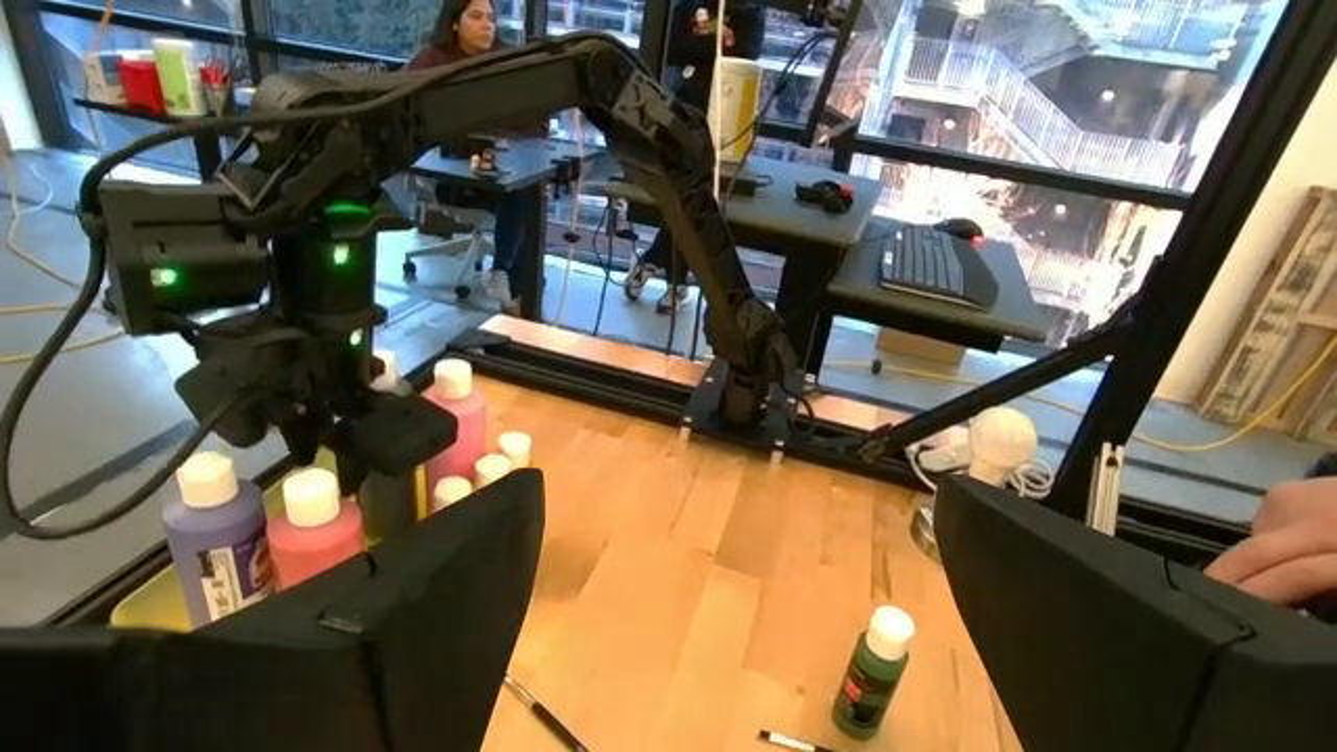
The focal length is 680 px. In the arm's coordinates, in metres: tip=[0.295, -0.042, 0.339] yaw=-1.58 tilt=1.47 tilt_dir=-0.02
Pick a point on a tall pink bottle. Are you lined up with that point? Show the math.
Tall pink bottle: at (314, 533)
Where the gripper would land if lowered vertically: below the image
Offset right in the image ≈ -0.178 m
Offset up in the image ≈ 0.210 m
Image right, in the arm's axes = (cos(yaw), sin(yaw)) = (cos(-1.58), sin(-1.58)) = (-0.009, -1.000)
Image up, in the arm's axes = (-sin(yaw), cos(yaw)) = (1.000, -0.009)
Move = offset right × image right + offset up × image up = -0.178 × (-0.009, -1.000) + 0.210 × (1.000, -0.009) = (0.212, 0.176) m
Goal = tip + move = (0.295, -0.042) + (0.212, 0.176) = (0.507, 0.134) m
Distance to move = √(0.212² + 0.176²) = 0.276 m
Lined up (within 0.02 m)? 0.276 ≥ 0.02, so no
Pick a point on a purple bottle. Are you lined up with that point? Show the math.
Purple bottle: at (216, 512)
Where the gripper would land if lowered vertically: below the image
Offset right in the image ≈ -0.238 m
Offset up in the image ≈ 0.219 m
Image right, in the arm's axes = (cos(yaw), sin(yaw)) = (cos(-1.58), sin(-1.58)) = (-0.009, -1.000)
Image up, in the arm's axes = (-sin(yaw), cos(yaw)) = (1.000, -0.009)
Move = offset right × image right + offset up × image up = -0.238 × (-0.009, -1.000) + 0.219 × (1.000, -0.009) = (0.221, 0.236) m
Goal = tip + move = (0.295, -0.042) + (0.221, 0.236) = (0.516, 0.194) m
Distance to move = √(0.221² + 0.236²) = 0.323 m
Lined up (within 0.02 m)? 0.323 ≥ 0.02, so no
